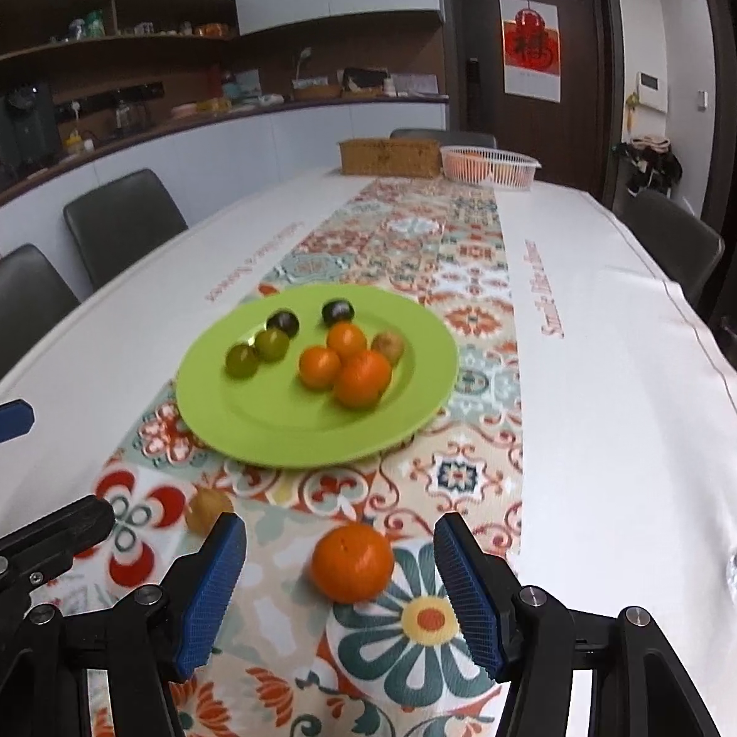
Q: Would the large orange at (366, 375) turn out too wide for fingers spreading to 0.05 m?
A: Nope
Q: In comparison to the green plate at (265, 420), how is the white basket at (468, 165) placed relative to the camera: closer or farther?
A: farther
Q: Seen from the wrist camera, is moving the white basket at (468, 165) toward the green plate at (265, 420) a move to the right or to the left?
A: left
